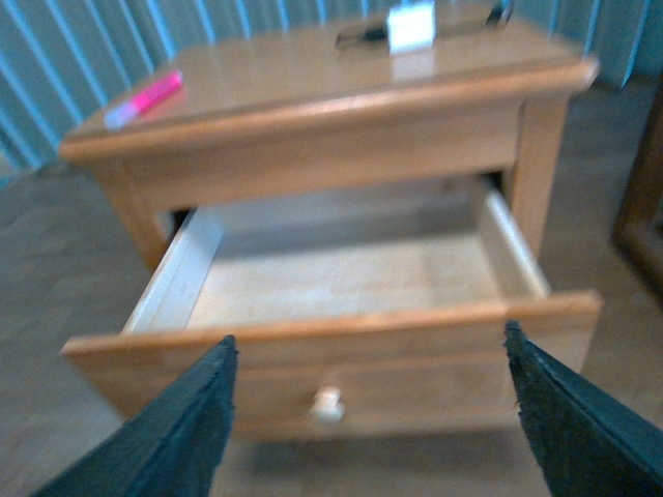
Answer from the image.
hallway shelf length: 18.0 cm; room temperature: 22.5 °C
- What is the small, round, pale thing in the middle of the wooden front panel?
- A knob.
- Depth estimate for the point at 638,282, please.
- 0.755 meters
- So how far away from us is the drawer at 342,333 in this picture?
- 0.269 meters
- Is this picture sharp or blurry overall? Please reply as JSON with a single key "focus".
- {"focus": "blurry"}
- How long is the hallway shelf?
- The hallway shelf is 18.0 cm long.
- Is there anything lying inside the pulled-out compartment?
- No, it looks empty.
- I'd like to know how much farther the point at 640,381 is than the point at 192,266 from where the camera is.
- 0.143 meters
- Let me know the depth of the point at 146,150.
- 0.375 meters
